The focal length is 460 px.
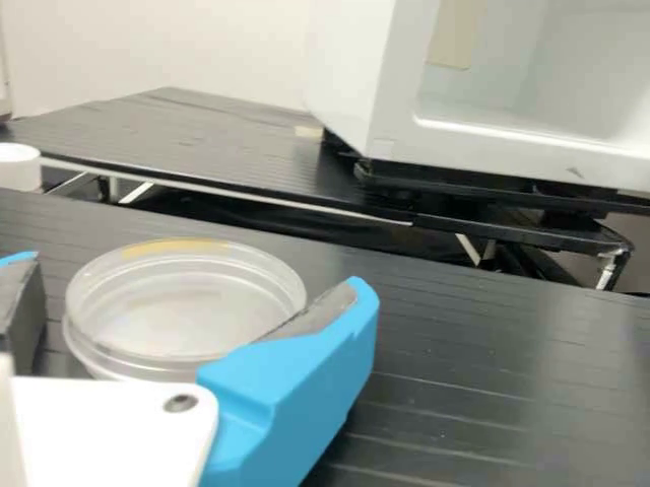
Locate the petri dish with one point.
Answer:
(184, 305)

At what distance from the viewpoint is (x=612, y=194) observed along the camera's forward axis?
42.1cm

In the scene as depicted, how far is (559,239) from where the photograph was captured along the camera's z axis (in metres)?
0.387

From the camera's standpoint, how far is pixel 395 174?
1.281ft

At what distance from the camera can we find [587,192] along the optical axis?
16.46 inches

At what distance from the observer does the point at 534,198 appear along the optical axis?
40.5 cm

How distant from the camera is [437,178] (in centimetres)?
39.7
